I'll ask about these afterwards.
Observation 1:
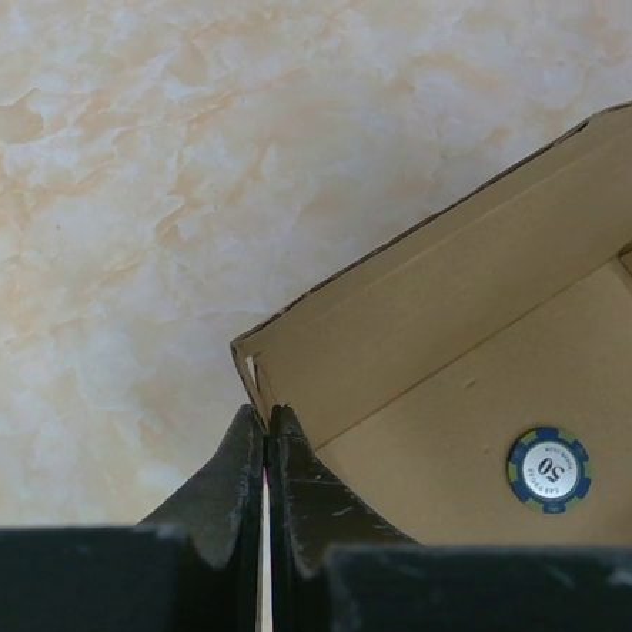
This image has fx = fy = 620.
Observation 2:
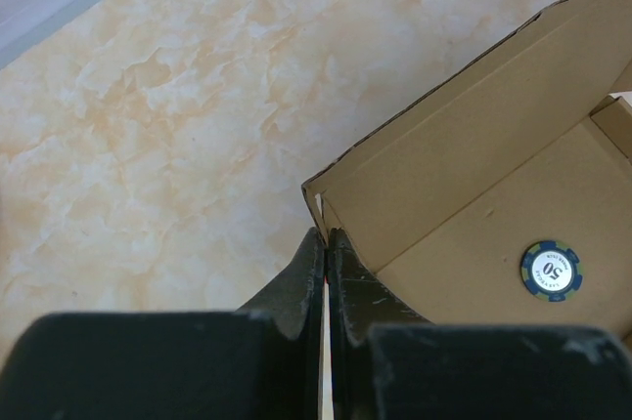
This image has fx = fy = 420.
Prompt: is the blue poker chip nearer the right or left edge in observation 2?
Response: Right

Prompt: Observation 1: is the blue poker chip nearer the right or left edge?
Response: Right

